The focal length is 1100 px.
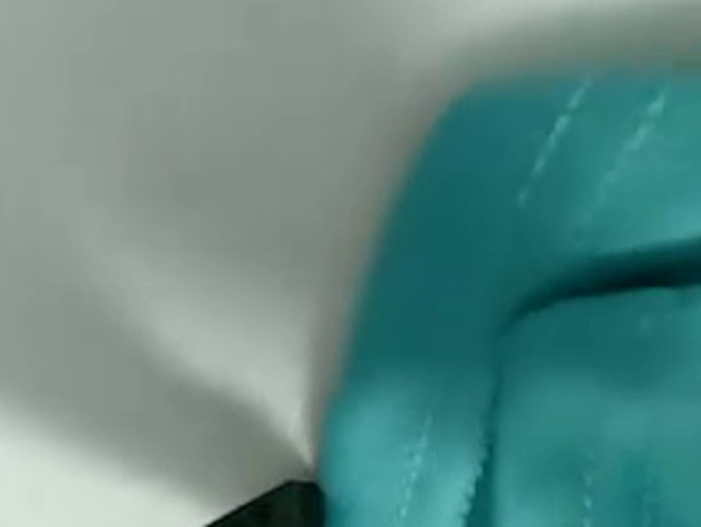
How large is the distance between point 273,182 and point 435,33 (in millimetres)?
17

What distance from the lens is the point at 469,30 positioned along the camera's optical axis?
0.268 ft

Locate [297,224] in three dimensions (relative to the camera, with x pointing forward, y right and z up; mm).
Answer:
(90, -4, 3)

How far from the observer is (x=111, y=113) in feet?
0.285

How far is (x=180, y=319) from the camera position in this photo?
0.317 feet

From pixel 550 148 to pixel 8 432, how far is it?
0.059 metres

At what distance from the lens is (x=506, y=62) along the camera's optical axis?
8.5cm

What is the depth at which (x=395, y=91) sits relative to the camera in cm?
8.3

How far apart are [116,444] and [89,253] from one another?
0.073ft

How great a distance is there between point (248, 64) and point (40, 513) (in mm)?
57

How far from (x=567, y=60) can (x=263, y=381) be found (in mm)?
38

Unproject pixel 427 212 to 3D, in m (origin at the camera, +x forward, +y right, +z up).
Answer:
(0.094, 0.007, 0.004)

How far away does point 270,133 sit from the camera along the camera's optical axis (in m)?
0.085

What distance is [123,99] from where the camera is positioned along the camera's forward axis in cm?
8.6

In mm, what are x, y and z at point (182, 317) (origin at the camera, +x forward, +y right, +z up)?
(96, -15, -5)

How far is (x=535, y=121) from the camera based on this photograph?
91 mm

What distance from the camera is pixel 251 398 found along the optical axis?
3.96 inches
